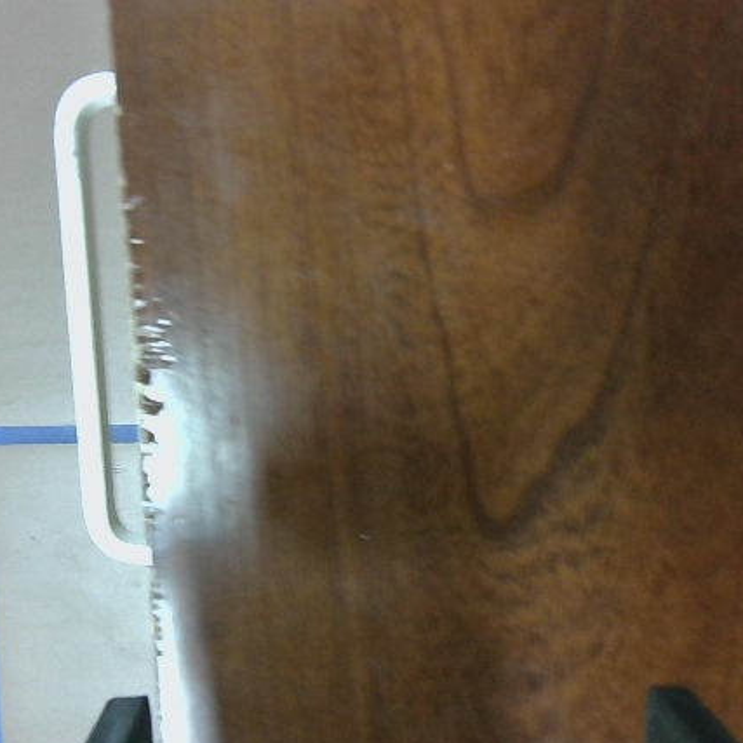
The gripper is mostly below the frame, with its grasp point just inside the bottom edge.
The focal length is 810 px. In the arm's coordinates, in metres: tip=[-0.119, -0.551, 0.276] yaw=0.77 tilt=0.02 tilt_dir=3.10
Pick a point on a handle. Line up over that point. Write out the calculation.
Handle: pixel (91, 94)
Where the gripper would land: (376, 583)
Error right in the picture ≈ -0.092 m
Error up in the picture ≈ 0.157 m
Picture right, in the arm's axes = (cos(yaw), sin(yaw)) = (cos(0.77), sin(0.77)) = (0.718, 0.696)
Picture up, in the arm's axes = (-sin(yaw), cos(yaw)) = (-0.696, 0.718)
Move = error right * picture right + error up * picture up = -0.092 * (0.718, 0.696) + 0.157 * (-0.696, 0.718) = (-0.175, 0.049) m
New position = tip + move = (-0.119, -0.551) + (-0.175, 0.049) = (-0.294, -0.502) m
Length of the move = sqrt((-0.175)^2 + 0.049^2) = 0.182 m
Already lined up (within 0.02 m)? 0.182 >= 0.02, so no
